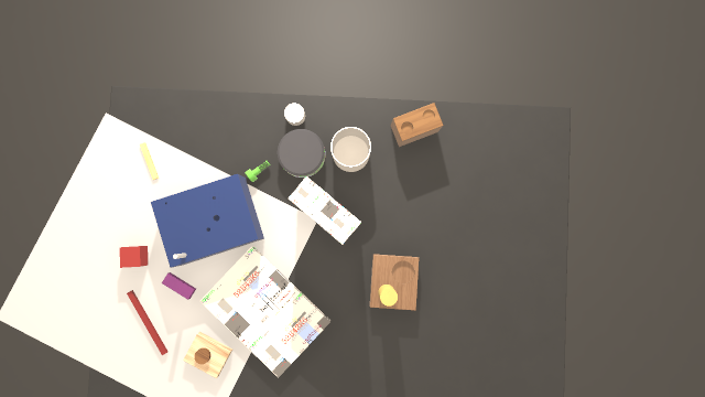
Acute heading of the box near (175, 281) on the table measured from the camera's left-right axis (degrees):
31 degrees
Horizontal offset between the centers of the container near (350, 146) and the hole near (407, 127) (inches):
4.1 inches
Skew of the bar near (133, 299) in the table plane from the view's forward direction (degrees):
29 degrees
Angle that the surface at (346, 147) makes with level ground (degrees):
0 degrees
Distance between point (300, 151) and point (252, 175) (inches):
3.8 inches
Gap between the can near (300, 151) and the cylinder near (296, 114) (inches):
0.5 inches
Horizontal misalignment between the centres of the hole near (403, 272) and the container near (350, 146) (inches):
9.2 inches
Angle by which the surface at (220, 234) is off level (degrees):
0 degrees
